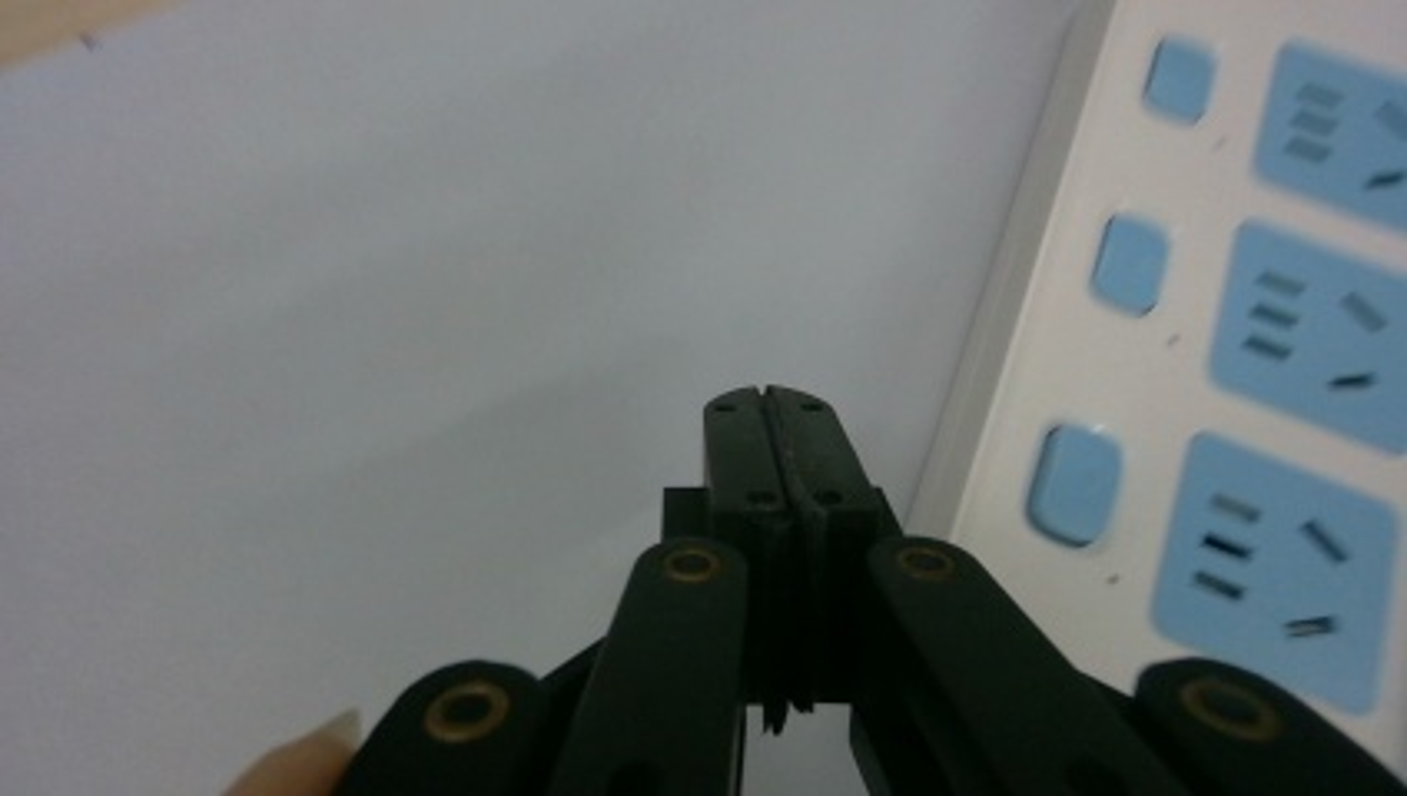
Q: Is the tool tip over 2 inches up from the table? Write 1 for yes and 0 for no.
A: 0
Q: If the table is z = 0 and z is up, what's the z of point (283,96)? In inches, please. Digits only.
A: 0.0
